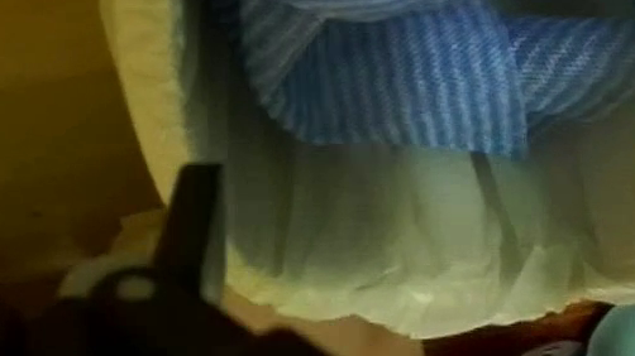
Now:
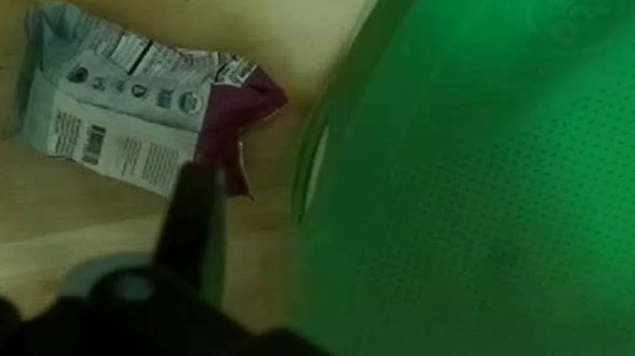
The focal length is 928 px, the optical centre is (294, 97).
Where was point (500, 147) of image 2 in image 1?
moved
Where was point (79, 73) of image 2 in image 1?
out of view
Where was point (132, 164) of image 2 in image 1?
out of view
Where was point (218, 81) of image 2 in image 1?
out of view
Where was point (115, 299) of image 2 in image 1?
on the gripper
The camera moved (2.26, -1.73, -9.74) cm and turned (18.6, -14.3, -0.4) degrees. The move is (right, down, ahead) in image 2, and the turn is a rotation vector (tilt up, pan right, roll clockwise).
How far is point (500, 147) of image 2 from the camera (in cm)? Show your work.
In image 1: it moved, so can't triangulate
Depth ~ 27.4 cm
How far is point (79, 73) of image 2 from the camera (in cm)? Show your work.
In image 1: out of view, so can't triangulate
Depth ~ 47.1 cm
